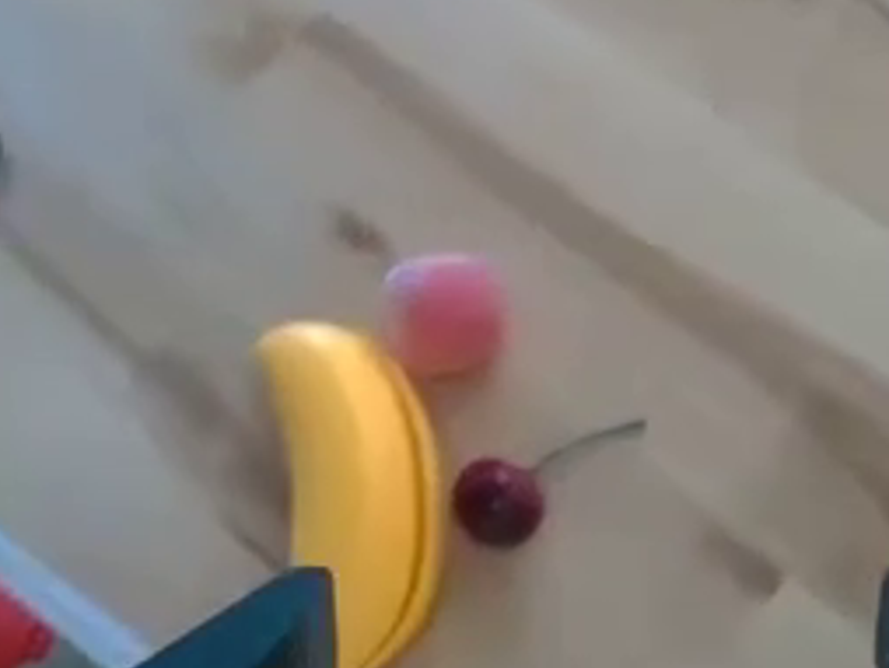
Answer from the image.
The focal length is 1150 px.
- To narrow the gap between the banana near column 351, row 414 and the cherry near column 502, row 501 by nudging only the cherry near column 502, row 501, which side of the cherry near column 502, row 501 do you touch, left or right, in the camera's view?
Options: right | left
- right
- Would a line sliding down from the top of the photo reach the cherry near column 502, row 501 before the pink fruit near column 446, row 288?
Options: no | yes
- no
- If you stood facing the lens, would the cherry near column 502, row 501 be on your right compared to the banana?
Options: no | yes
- no
